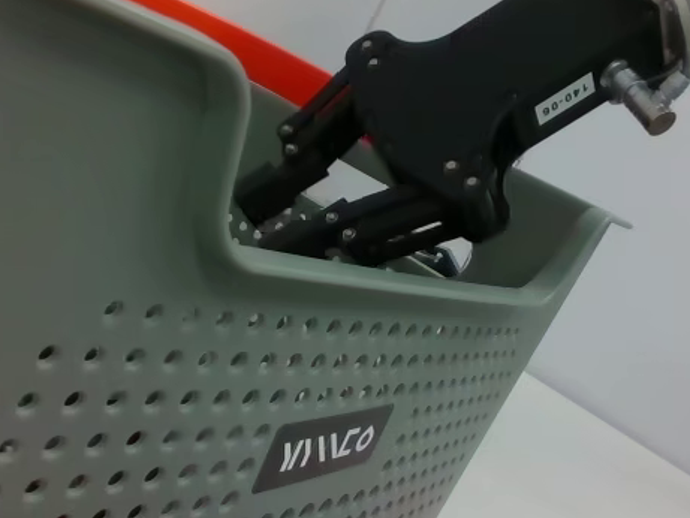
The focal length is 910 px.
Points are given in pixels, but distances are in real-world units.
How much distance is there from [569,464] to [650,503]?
71mm

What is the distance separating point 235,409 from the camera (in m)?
0.216

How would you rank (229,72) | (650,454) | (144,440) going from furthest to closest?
(650,454)
(144,440)
(229,72)

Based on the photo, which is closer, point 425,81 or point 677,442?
point 425,81

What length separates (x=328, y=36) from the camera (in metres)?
0.623

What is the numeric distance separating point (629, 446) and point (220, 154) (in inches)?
31.08

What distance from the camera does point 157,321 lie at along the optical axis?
0.183 meters

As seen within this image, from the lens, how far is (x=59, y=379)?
17.2cm

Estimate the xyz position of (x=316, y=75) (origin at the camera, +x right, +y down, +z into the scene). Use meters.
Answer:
(-0.015, -0.099, 0.494)

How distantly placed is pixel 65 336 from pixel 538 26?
0.192 m

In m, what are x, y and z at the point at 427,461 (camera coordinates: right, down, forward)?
(0.031, 0.076, 0.339)

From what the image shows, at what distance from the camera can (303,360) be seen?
0.228 metres

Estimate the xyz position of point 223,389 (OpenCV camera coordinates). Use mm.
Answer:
(-28, 30, 209)

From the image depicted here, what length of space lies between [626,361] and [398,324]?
72.8 centimetres

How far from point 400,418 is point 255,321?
100mm

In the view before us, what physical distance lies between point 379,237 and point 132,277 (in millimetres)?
139

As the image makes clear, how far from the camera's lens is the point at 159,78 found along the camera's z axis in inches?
5.90

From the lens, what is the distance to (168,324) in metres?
0.186

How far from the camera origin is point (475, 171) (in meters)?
0.287

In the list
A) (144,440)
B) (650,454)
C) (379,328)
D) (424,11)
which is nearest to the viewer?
(144,440)

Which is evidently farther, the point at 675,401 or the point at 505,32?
the point at 675,401

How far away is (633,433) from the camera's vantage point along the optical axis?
0.918 metres

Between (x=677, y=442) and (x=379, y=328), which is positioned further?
(x=677, y=442)
